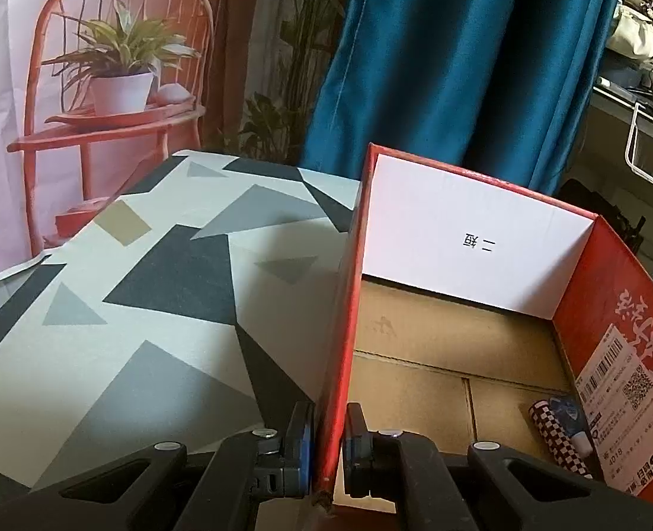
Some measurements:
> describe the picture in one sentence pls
A gripper's two black jaws straddle the side wall of an open red cardboard box with a few small items inside, next to a geometric-patterned surface, with a blue curtain and a printed scene of a potted plant on a chair behind.
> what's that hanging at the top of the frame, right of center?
It's a blue curtain.
> How far is pixel 143,295 from where the picture was taken? Use cm. Just the number.
31.9
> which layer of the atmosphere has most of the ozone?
the stratosphere
> Depth comparison between pixel 602,35 and the red box seen at 647,381: which is farther?
pixel 602,35
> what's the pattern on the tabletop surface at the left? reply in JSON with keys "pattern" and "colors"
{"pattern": "geometric shapes, mostly triangles and angular polygons", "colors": ["white", "grey", "dark grey", "beige"]}
> How far away from the viewer does pixel 207,184 sit? Use cm. Just the number.
50.1
